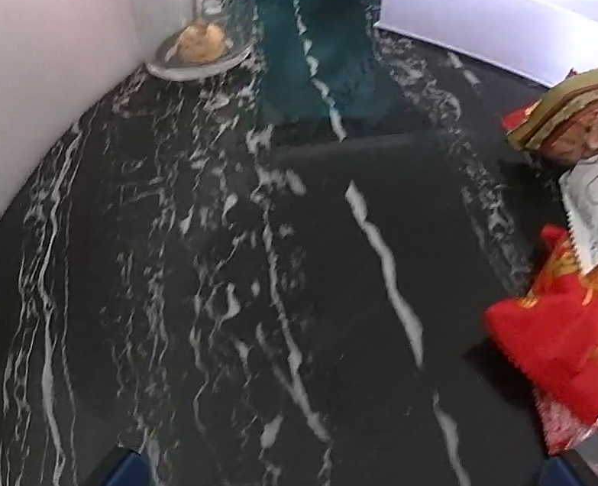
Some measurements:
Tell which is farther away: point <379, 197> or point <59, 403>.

Point <379, 197>.

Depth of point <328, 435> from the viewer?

13.7 centimeters.

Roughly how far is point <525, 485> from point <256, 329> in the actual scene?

10.6 centimeters.

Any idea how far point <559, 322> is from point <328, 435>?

8.3 centimeters.

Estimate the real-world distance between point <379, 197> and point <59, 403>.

15.6 centimeters.

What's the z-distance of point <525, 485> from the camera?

12.1 centimeters.

